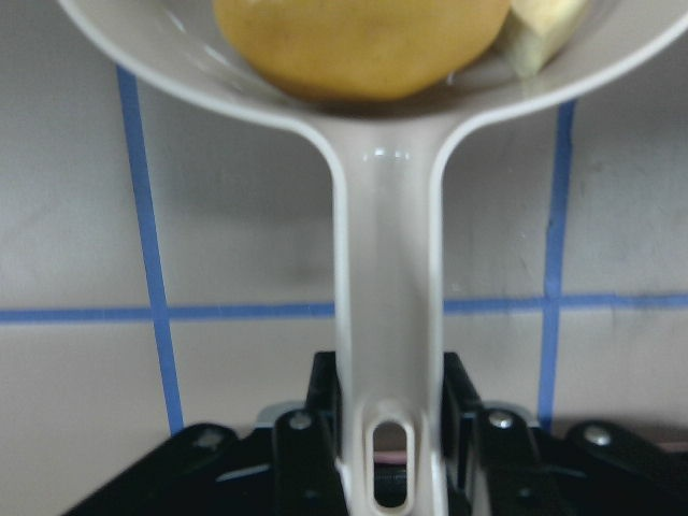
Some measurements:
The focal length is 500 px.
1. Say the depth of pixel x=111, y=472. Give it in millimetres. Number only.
315
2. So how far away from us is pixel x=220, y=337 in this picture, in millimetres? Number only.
289
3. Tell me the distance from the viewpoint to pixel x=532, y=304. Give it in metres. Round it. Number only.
0.27
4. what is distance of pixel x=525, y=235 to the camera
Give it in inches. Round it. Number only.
11
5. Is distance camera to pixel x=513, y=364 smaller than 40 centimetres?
yep
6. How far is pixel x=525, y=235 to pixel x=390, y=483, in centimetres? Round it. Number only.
17
